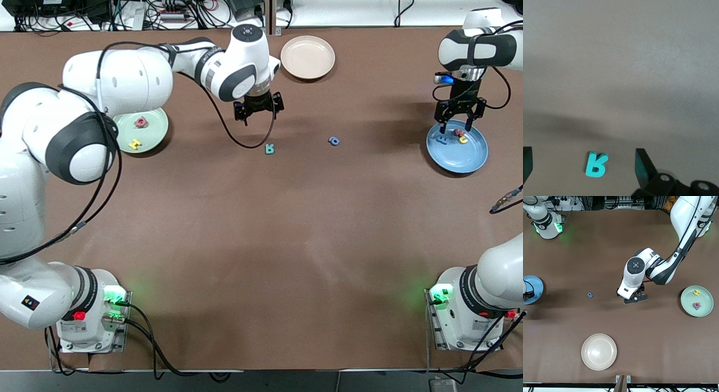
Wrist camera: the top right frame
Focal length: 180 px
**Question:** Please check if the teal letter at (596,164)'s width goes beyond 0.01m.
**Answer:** yes

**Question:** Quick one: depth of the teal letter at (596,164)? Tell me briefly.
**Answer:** 0.233m from the camera.

